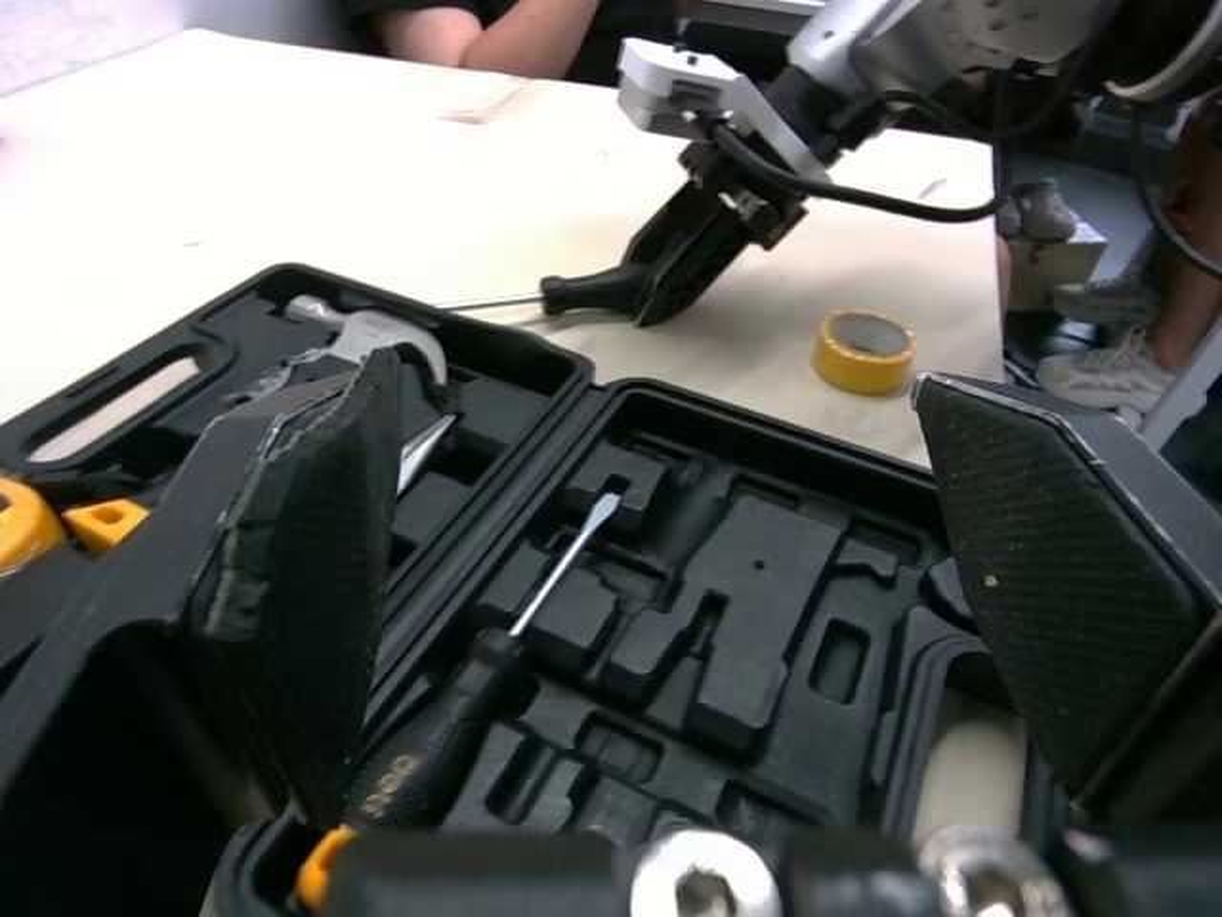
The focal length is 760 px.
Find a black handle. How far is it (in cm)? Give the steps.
Pixel: (405, 788)
Endpoints: (415, 715), (471, 766)
Apparent size = sqrt((471 - 415)^2 + (766 - 715)^2) = 76 px
True size ≈ 2.1 cm
Distance from the camera = focal length * true size / apparent size = 760 * 2.1 / 76 = 21.0 cm
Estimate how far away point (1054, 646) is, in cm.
7.2
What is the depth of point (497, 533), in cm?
25.5
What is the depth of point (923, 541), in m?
0.280
